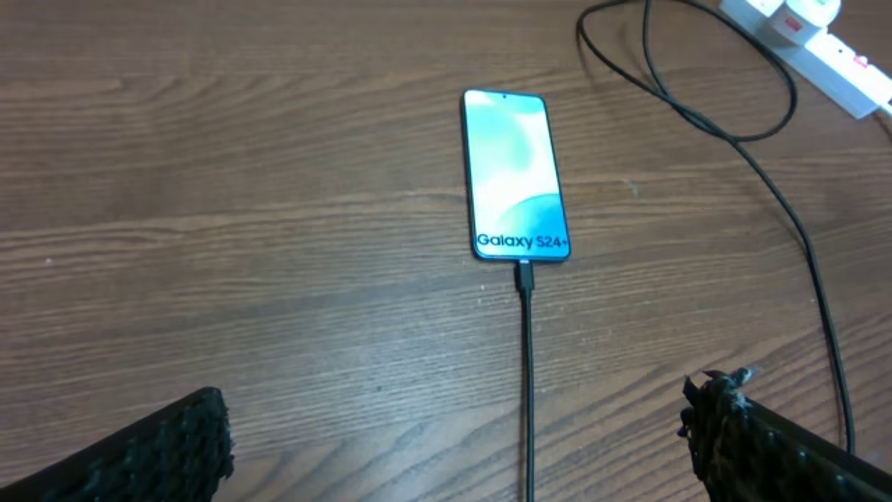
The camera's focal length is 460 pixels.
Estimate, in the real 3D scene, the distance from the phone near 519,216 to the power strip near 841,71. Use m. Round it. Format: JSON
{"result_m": 0.43}
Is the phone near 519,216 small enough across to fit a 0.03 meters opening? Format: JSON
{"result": false}
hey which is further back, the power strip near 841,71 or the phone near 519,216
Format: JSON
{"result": "power strip"}
